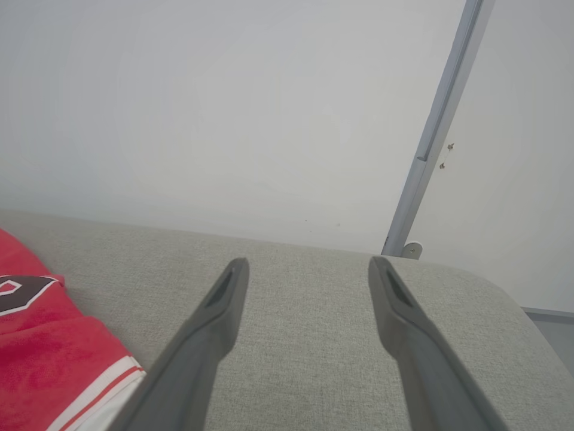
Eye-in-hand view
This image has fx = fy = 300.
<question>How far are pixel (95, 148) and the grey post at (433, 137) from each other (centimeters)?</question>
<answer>58.6 centimeters</answer>
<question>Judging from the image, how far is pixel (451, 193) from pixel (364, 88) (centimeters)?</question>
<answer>28.3 centimeters</answer>
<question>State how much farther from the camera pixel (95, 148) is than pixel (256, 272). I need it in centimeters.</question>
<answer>15.8 centimeters</answer>
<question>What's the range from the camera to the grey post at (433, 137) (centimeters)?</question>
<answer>50.3 centimeters</answer>
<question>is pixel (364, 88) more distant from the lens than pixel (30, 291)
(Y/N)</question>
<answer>Y</answer>
